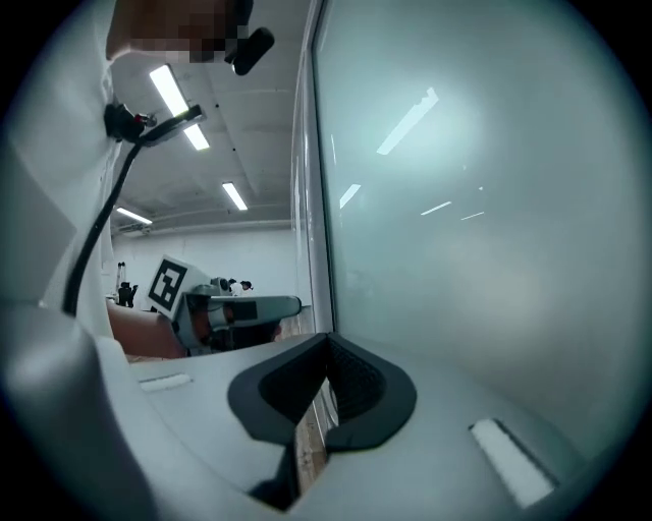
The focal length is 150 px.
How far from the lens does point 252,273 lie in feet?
13.879
